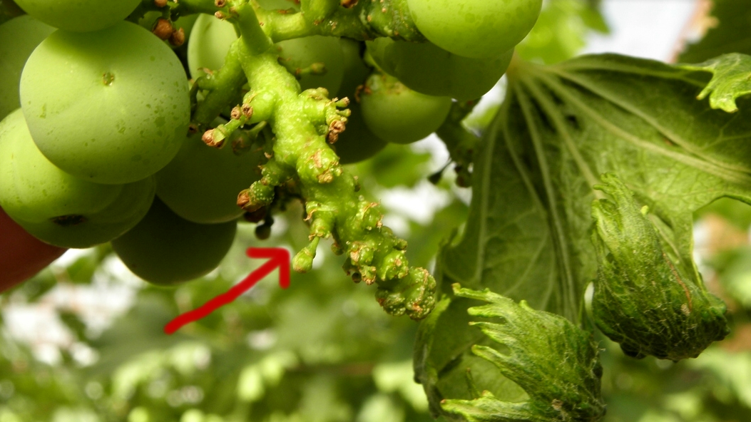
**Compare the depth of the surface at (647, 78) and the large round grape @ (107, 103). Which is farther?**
The surface at (647, 78)

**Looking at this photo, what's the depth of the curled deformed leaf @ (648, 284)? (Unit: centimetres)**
15.0 cm

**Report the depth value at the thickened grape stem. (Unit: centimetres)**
13.6 cm

